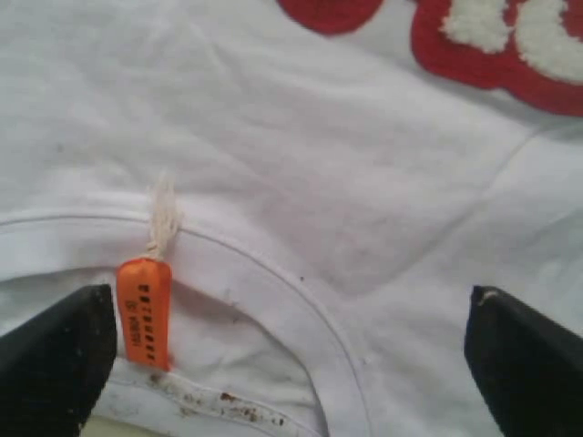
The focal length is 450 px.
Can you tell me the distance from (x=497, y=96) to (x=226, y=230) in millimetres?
105

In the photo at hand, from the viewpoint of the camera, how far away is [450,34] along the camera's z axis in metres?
0.150

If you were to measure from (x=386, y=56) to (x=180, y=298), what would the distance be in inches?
4.32

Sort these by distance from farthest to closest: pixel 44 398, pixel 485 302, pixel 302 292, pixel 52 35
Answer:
pixel 302 292 → pixel 52 35 → pixel 485 302 → pixel 44 398

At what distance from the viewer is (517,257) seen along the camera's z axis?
0.169 m

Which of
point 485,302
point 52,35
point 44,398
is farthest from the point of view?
point 52,35

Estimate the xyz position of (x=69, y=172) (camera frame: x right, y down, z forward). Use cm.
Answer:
(-7.3, -0.9, 15.0)

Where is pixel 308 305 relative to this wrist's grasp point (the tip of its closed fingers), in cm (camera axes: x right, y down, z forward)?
(0.5, 0.8, 4.7)

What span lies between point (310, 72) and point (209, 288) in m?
0.083

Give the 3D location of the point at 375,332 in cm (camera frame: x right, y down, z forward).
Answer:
(3.3, 5.1, 17.1)

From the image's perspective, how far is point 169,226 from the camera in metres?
0.156

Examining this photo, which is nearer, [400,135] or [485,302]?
[485,302]

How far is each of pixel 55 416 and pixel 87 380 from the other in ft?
0.042

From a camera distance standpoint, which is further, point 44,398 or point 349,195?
point 349,195

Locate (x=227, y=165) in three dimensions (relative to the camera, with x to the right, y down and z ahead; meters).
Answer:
(-0.021, -0.011, 0.154)

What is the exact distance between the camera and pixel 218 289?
0.162 metres

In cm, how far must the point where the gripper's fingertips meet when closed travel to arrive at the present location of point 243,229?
4.8

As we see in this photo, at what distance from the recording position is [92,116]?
0.147 m

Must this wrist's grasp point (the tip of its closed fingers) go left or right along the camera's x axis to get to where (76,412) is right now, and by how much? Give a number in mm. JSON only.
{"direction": "left", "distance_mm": 49}

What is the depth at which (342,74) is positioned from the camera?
15.1 cm

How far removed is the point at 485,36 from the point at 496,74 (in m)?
0.013

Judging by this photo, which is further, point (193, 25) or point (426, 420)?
point (426, 420)

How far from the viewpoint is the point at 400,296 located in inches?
6.65

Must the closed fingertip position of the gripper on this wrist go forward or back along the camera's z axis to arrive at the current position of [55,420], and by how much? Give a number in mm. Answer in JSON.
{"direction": "back", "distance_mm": 27}

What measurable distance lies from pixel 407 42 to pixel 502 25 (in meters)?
0.032

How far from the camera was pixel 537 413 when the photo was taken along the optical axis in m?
0.090

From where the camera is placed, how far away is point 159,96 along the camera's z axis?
0.148 meters
